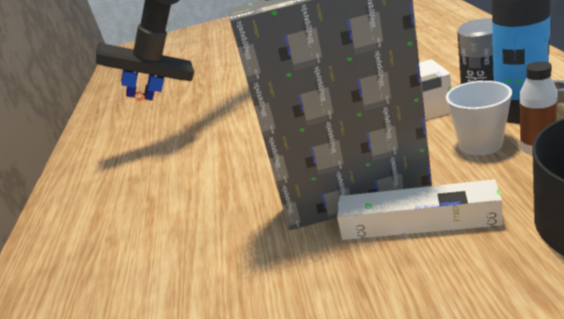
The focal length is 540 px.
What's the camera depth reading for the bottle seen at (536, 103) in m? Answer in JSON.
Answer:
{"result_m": 0.688}
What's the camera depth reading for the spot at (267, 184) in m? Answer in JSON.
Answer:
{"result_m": 0.823}
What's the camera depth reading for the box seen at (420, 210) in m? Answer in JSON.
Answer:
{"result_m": 0.627}
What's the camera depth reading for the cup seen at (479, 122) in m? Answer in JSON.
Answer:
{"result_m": 0.722}
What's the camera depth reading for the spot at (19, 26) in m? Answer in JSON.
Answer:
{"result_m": 1.136}
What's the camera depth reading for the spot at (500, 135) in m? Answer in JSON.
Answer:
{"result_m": 0.744}
